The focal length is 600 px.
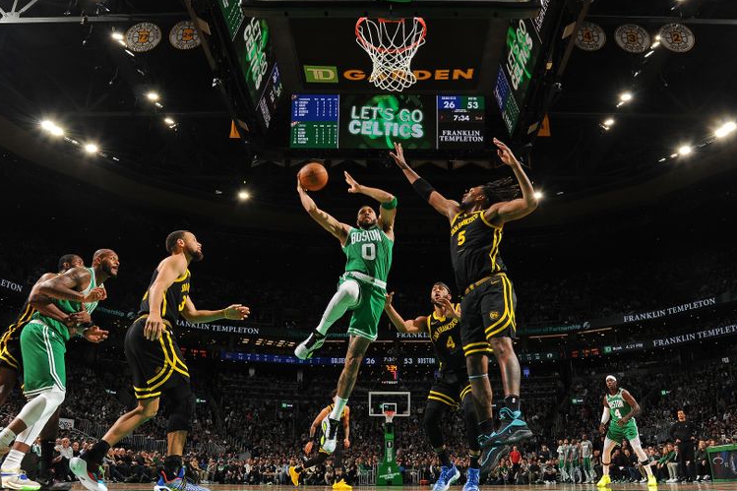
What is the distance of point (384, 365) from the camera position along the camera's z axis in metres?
34.0

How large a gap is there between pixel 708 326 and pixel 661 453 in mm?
11820

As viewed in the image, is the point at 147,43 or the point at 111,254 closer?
the point at 111,254

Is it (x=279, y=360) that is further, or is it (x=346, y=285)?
(x=279, y=360)

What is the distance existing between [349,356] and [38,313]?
3.07m

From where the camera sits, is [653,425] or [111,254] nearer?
[111,254]

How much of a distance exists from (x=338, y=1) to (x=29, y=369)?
4.75m

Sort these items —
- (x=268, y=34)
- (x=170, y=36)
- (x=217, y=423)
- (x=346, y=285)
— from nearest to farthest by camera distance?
(x=346, y=285), (x=268, y=34), (x=170, y=36), (x=217, y=423)

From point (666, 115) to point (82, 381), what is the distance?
2506 cm

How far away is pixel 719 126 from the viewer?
20611 mm

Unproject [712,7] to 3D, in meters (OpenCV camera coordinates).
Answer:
(8.74, -6.04, 15.23)

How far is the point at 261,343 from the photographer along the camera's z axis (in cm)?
3538

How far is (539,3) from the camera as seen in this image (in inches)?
248

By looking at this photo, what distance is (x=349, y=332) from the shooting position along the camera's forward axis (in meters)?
5.99

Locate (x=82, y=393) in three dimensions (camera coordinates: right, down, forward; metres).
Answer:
(-12.04, 6.21, 25.45)

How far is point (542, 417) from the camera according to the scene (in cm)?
3160

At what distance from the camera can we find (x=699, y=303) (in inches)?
1098

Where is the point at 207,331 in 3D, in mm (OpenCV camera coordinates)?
(-8524, 4521, 31925)

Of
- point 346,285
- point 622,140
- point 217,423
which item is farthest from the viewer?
point 217,423

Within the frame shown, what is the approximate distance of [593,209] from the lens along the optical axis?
98.6 ft

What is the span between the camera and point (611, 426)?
12.2 meters

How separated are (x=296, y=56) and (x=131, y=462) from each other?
12760 millimetres

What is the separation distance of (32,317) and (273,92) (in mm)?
6328
